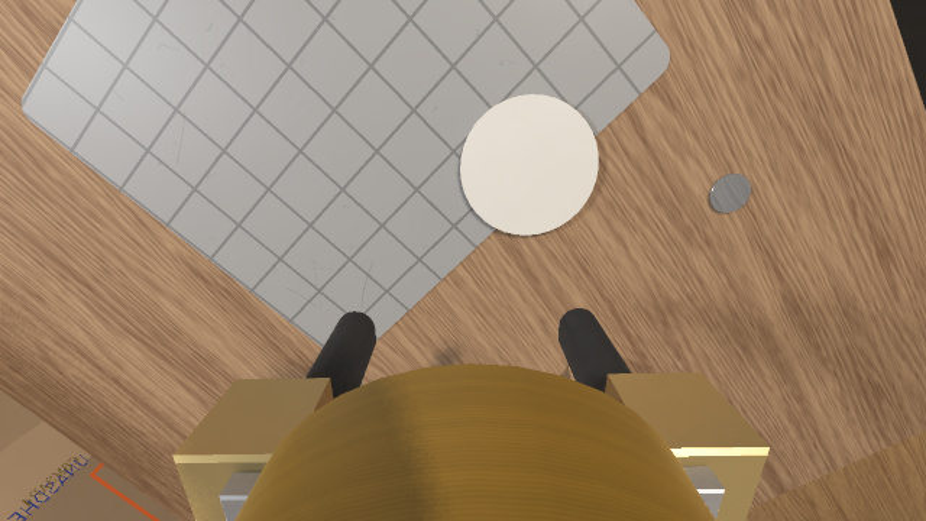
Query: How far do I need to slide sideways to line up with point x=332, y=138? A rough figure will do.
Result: Roughly 0.08 m left for point x=332, y=138.
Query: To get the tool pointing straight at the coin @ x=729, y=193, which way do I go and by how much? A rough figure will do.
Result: Approximately 0.17 m right and 0.03 m up.
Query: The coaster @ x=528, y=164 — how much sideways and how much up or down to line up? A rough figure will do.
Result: It needs 0.04 m right and 0.05 m up.
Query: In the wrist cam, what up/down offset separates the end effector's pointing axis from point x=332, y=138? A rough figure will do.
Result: I'd say 0.06 m up.
